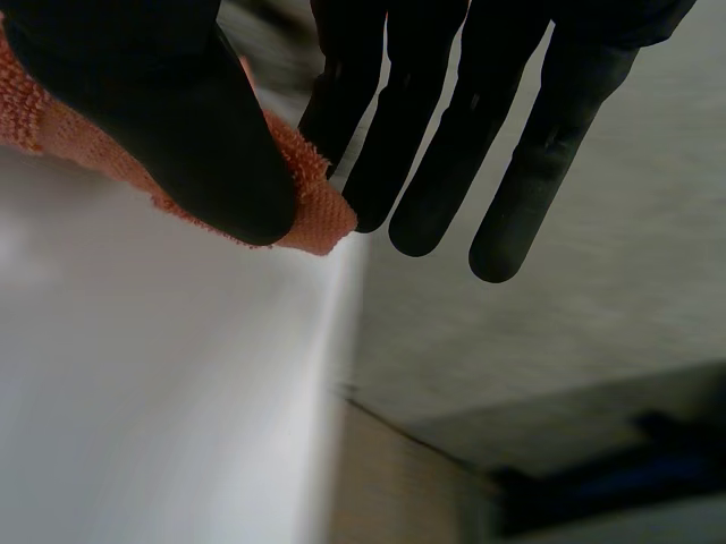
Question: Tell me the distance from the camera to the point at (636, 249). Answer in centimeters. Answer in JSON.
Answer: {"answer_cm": 80.8}

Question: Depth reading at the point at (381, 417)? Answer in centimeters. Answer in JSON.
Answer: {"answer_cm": 122.3}

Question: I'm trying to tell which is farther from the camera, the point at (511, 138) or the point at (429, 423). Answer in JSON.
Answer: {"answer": "point at (429, 423)"}

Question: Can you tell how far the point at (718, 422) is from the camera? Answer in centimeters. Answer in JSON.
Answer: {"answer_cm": 111.0}

